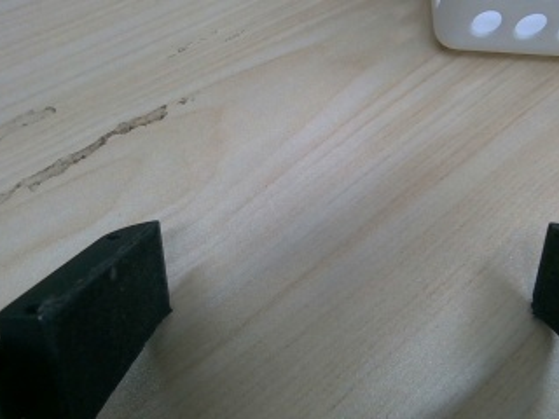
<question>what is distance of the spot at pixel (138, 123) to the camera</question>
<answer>12.9 cm</answer>
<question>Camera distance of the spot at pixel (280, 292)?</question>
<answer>10.0 cm</answer>
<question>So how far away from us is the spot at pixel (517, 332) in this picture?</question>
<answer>9.0 cm</answer>
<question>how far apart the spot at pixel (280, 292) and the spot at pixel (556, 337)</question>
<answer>7.1 cm</answer>
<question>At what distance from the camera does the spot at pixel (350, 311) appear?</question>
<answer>9.6 cm</answer>
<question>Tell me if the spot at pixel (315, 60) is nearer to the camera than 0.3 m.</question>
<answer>Yes</answer>
